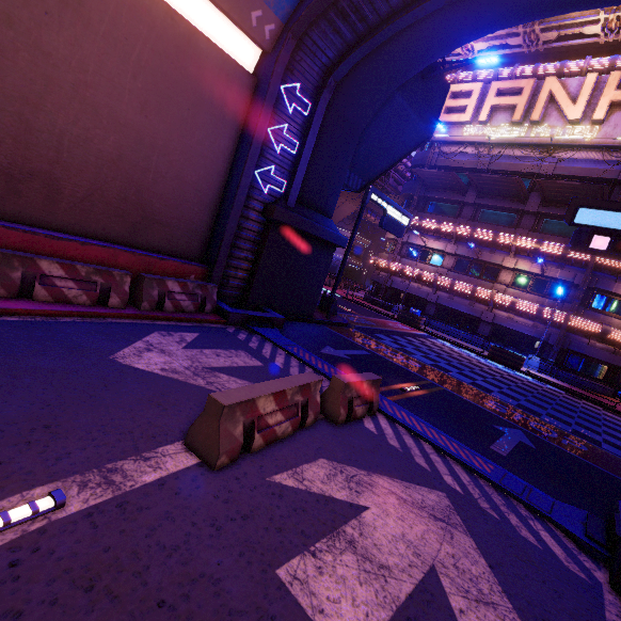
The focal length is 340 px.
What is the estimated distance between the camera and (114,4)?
7.84 m

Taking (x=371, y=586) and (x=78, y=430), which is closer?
(x=371, y=586)

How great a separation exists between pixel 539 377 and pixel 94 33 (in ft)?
87.8

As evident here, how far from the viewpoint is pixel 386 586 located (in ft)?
11.5

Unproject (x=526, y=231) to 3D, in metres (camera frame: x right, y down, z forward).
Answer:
(17.24, -6.36, 26.43)

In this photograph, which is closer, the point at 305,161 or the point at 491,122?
the point at 305,161

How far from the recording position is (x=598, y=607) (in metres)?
4.12

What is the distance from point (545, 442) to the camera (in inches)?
383

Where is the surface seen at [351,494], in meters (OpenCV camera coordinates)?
(0.57, 2.50, 4.72)

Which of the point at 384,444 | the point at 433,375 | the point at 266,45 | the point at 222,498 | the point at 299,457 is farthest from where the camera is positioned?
the point at 433,375

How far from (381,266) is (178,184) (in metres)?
26.6

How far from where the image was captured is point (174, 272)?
35.2 ft

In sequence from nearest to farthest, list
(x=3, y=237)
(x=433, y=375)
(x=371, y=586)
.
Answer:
(x=371, y=586), (x=3, y=237), (x=433, y=375)

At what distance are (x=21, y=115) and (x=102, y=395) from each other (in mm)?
6613

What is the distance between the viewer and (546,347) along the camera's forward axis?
25358mm

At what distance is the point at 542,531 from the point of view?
17.4 feet

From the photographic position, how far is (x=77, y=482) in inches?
140

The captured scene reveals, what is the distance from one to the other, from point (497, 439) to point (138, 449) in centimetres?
834

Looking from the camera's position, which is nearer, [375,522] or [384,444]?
[375,522]

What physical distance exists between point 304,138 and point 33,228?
8.70 metres

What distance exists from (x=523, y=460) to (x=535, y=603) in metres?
4.64

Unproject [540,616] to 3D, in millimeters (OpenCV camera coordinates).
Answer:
(2511, 3326, 3733)

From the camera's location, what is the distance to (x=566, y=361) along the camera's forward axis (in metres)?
24.6
